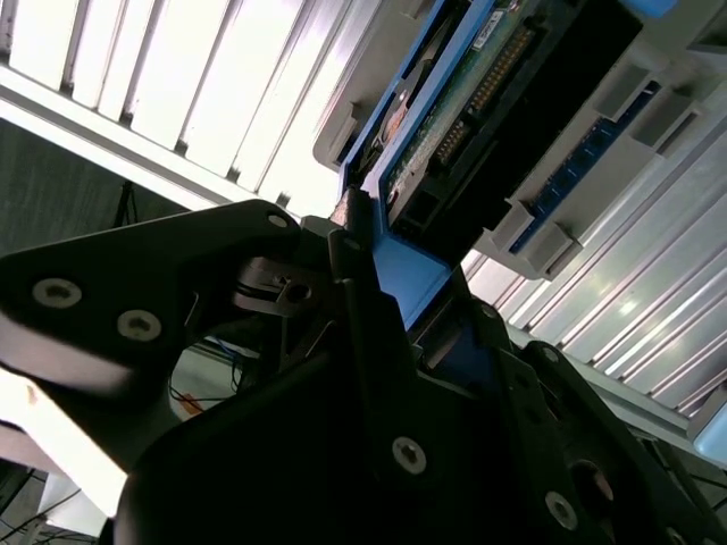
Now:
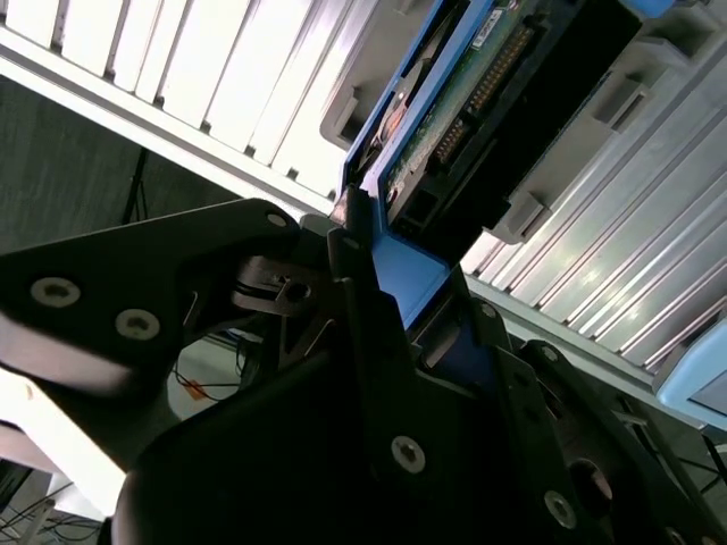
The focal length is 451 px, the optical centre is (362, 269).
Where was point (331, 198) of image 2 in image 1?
hidden
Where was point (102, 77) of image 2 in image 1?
[58, 91]
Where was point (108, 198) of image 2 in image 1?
[98, 207]
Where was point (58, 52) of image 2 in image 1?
[5, 62]
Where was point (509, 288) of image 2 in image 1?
[528, 327]
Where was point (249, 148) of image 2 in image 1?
[232, 171]
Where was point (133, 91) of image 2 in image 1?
[95, 107]
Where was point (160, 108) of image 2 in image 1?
[128, 127]
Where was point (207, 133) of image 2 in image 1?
[183, 155]
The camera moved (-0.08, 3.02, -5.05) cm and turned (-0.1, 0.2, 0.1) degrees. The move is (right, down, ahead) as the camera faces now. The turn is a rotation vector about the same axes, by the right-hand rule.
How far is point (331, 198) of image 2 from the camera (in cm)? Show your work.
Match in image 1: hidden, so can't triangulate
Depth by eye ≈ 39.8 cm
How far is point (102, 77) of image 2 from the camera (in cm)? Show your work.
Match in image 1: (58, 91)
Lens distortion: small
With the camera's turn undone = (58, 91) rotated by (0.1, -0.2, -0.1) degrees = (55, 90)
Disparity in x = 55 − 102 = -47 px
Pixels from centre = 55 − 362 = -307 px
Depth = (focal length × move right − pixels from centre × move ahead) / disparity = (451 × (-0.08) − (-307) × (-5.05)) / (-47) = (-36.08 − 1550.35) / (-47) = -1586.43 / (-47) = 33.8 cm
